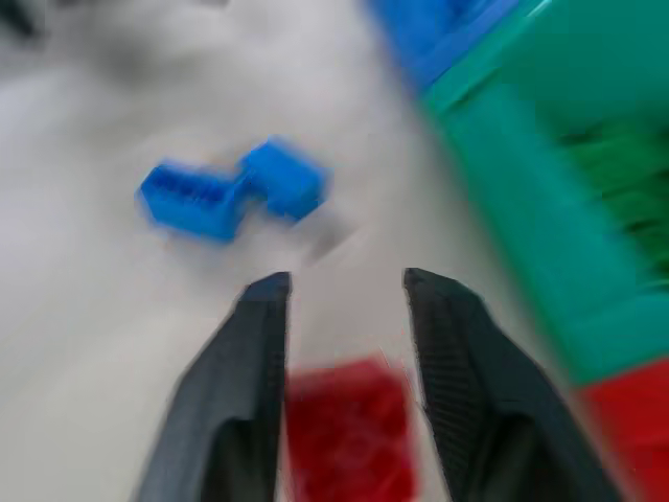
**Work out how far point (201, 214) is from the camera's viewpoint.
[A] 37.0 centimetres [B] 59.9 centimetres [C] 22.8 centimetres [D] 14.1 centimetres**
D

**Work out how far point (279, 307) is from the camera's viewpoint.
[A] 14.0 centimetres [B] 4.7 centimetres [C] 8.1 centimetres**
C

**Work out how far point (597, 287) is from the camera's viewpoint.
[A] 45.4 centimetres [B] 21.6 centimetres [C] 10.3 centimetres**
C

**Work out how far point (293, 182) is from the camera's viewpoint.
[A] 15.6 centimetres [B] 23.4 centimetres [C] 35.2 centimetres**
A

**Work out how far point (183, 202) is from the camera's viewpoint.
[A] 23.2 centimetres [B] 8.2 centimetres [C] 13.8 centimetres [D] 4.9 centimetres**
C

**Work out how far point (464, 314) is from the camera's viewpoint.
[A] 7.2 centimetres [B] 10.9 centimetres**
A

